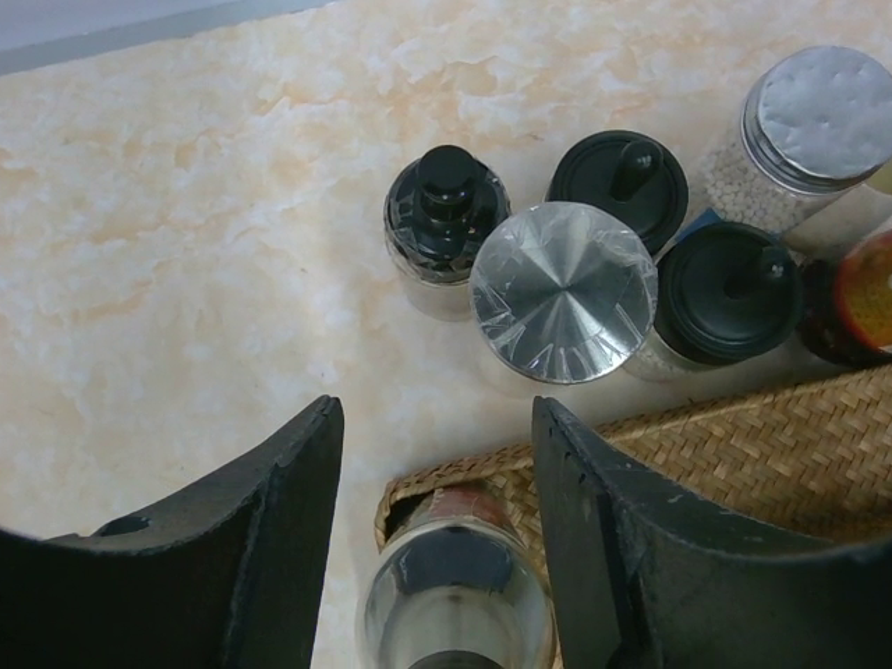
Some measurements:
- Is the gap between the fingertips and the black-lidded jar seen at (448, 205) smaller than 6 centimeters? Yes or no?
- No
- In this image, is the black cap seen at (619, 173) less than 11 centimeters from the tips of the fingers? Yes or no?
- No
